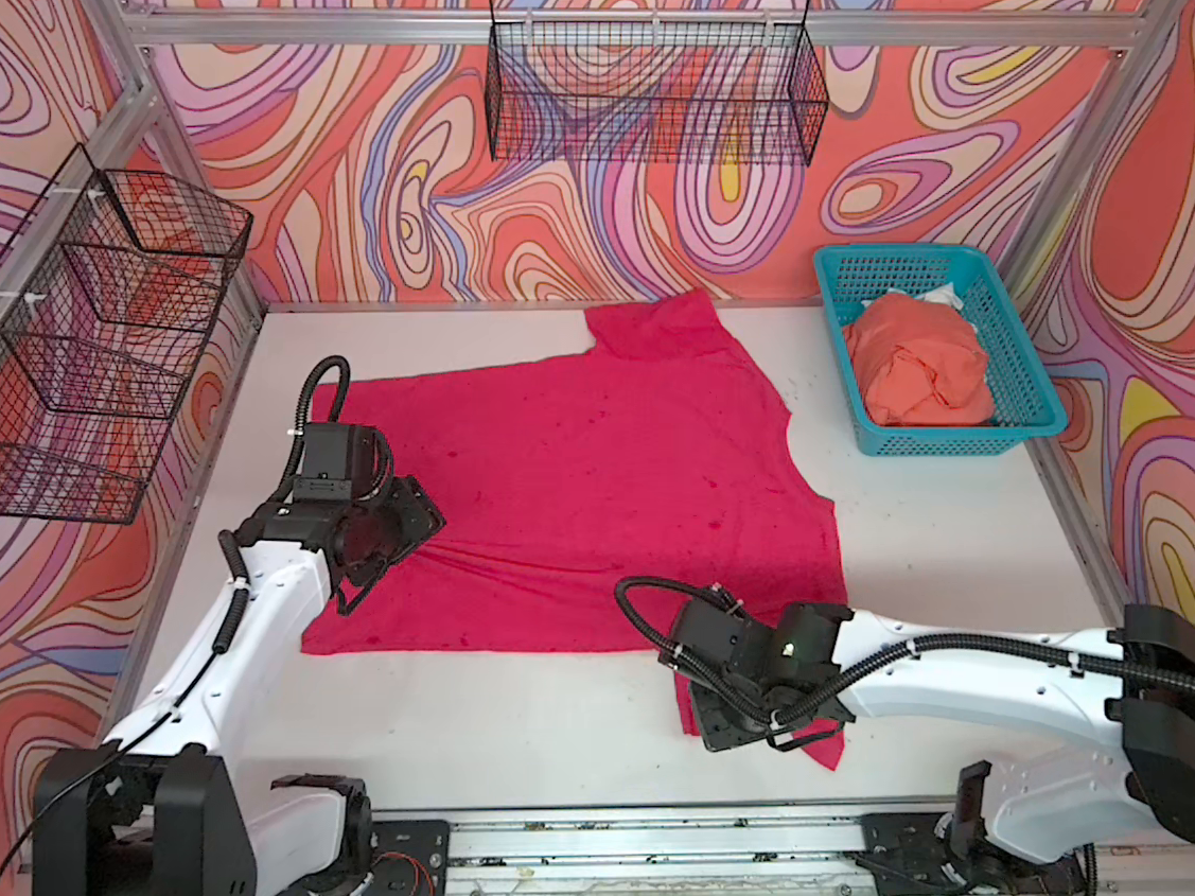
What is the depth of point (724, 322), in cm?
122.3
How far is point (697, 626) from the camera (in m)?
0.64
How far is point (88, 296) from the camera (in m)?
0.81
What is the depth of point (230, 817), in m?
0.42
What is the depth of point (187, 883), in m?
0.40
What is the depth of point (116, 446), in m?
0.77
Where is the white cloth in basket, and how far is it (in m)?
(950, 301), 1.201 m
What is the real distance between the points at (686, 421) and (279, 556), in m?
0.65
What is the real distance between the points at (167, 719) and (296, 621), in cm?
11.6
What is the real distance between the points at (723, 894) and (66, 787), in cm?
58.6
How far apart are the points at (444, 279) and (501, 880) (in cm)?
82.9
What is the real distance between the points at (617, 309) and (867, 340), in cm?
39.0
